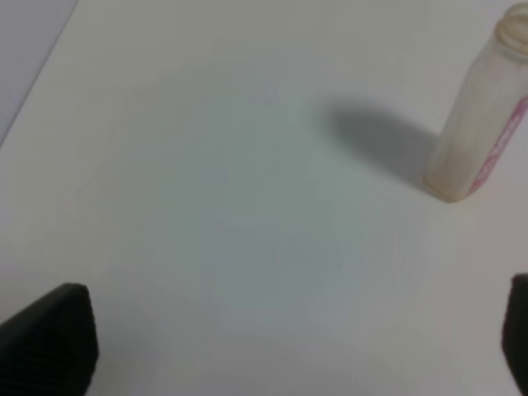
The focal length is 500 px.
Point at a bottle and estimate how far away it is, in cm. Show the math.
Pixel: (490, 107)
Edges: (461, 89), (522, 118)
Apparent size = √((522 − 461)² + (118 − 89)²) = 68 px
Physical size ≈ 4.3 cm
Depth = focal length × physical size / apparent size = 500 × 4.3 / 68 = 31.6 cm
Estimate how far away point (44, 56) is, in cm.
51.2
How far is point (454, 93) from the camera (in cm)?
47.4
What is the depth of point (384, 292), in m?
0.342
